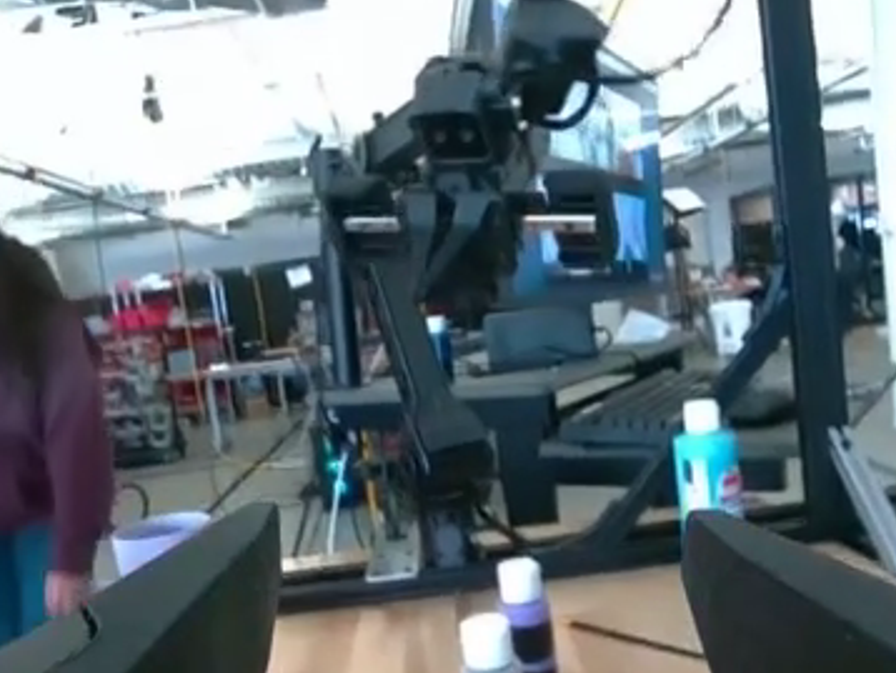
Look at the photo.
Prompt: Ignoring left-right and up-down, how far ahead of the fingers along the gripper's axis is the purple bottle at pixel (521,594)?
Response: 13.2 in

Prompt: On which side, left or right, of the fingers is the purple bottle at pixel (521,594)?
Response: right

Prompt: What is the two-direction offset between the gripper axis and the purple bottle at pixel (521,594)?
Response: right: 2.3 in and down: 9.1 in

